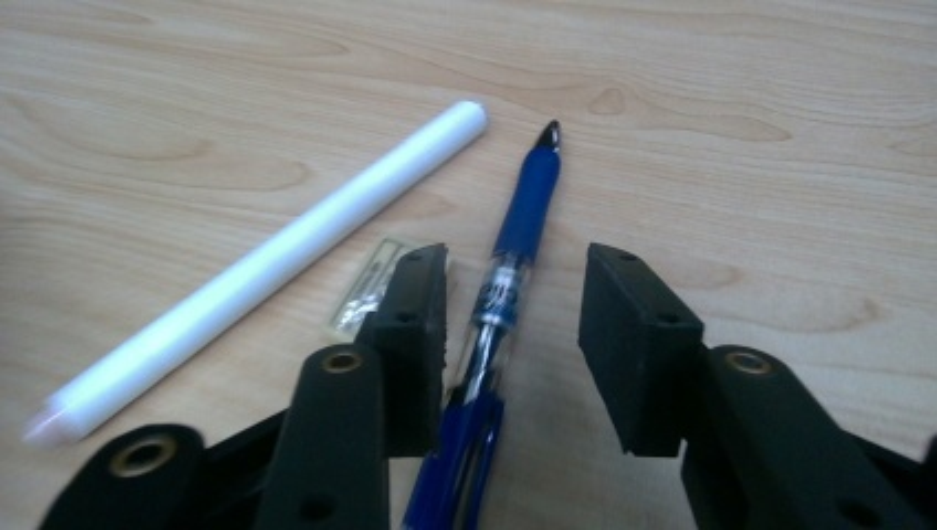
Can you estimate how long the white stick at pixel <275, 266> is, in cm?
14.5 centimetres
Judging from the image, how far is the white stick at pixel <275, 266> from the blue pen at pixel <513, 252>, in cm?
6.5 centimetres
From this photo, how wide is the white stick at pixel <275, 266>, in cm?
1.3 centimetres
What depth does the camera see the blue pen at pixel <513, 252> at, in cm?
12.8 centimetres
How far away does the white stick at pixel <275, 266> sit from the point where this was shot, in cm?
13.1 centimetres
